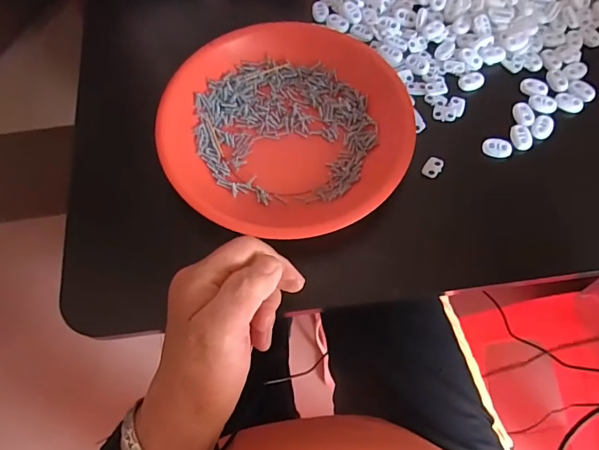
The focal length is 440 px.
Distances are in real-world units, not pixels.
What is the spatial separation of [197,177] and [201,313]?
13.7 cm

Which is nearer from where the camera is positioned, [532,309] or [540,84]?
[540,84]

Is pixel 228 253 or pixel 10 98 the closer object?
pixel 228 253

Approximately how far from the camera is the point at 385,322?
0.41 meters

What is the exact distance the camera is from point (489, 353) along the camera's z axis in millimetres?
801

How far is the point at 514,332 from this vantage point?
2.147 ft

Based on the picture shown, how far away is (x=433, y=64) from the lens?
390 mm

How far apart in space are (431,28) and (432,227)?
21.1 cm

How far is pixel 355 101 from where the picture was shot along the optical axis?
1.213 ft

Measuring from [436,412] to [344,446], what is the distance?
8.6 cm

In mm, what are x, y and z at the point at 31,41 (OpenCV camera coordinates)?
(-892, -610, 1458)

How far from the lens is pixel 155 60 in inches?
20.93

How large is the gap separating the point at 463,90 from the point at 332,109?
0.384 feet

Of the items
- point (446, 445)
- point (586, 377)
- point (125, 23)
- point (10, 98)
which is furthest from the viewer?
point (10, 98)

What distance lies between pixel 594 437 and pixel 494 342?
25.3 cm

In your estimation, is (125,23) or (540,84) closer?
(540,84)

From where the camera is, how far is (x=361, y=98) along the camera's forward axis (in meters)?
0.37

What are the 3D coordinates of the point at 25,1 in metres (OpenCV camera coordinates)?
(-0.841, -0.686, 1.346)

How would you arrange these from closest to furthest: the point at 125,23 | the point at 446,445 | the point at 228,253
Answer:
the point at 228,253 < the point at 446,445 < the point at 125,23

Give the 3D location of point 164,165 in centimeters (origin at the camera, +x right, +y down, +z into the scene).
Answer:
(-10.0, -4.4, 32.5)

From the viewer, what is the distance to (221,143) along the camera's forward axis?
1.170 feet

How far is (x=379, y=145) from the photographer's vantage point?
1.146 feet

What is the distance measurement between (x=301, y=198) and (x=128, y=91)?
318 millimetres
